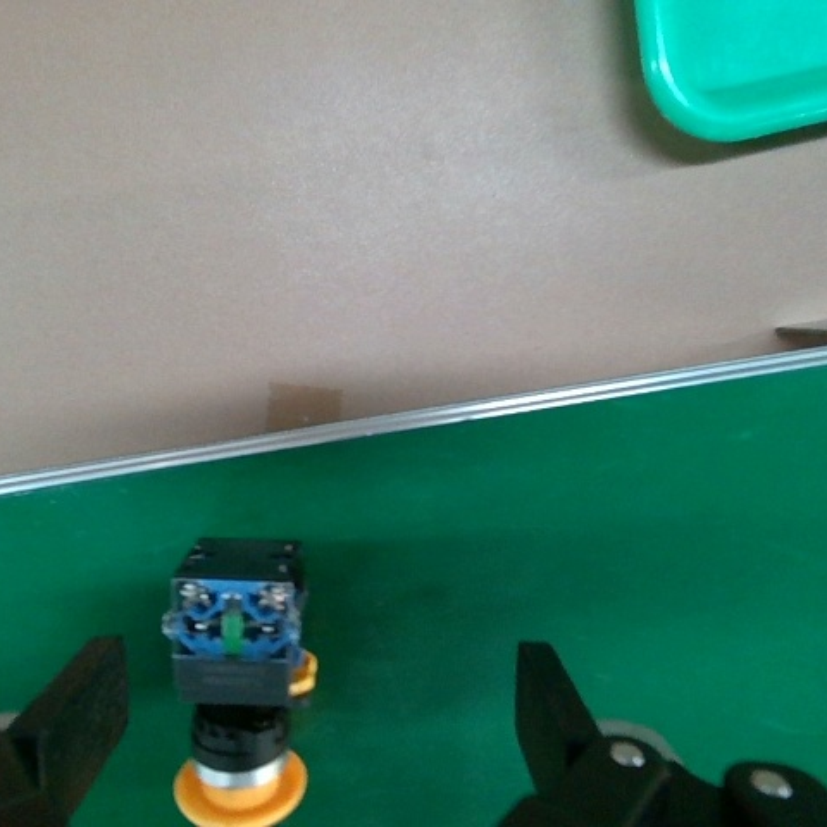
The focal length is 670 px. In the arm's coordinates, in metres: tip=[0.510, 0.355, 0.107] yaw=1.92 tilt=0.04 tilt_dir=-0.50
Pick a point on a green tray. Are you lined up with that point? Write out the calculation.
Green tray: pixel (736, 69)
Going straight down, the gripper lands at: (339, 587)
Error right in the image ≈ 0.144 m
Error up in the image ≈ 0.170 m
Image right, in the arm's axes = (cos(yaw), sin(yaw)) = (cos(1.92), sin(1.92)) = (-0.342, 0.940)
Image up, in the arm's axes = (-sin(yaw), cos(yaw)) = (-0.940, -0.342)
Move = error right × image right + error up × image up = 0.144 × (-0.342, 0.940) + 0.170 × (-0.940, -0.342) = (-0.209, 0.077) m
New position = tip + move = (0.510, 0.355) + (-0.209, 0.077) = (0.301, 0.432) m
Distance to move = √((-0.209)² + 0.077²) = 0.223 m
Lined up (within 0.02 m)? 0.223 ≥ 0.02, so no
